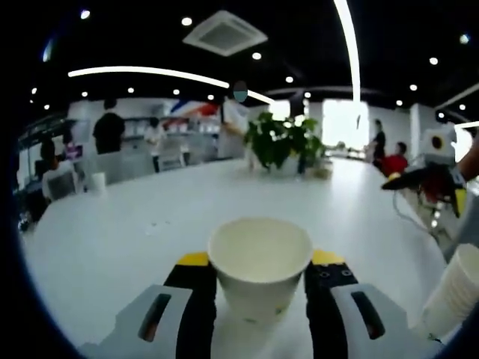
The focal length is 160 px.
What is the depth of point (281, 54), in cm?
255.7
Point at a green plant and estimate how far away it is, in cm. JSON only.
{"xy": [273, 140], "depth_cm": 63.6}
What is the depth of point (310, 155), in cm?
71.6
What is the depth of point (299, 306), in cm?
13.7
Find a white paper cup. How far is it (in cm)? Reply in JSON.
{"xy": [260, 293], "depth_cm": 7.3}
